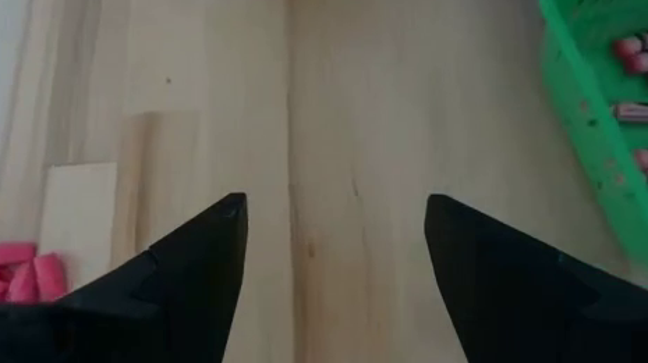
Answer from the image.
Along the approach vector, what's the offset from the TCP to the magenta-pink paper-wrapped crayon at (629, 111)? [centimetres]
8.5
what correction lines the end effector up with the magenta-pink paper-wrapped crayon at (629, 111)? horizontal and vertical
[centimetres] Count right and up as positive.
[+12.8, +0.2]
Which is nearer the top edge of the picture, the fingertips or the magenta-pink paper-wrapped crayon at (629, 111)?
the magenta-pink paper-wrapped crayon at (629, 111)
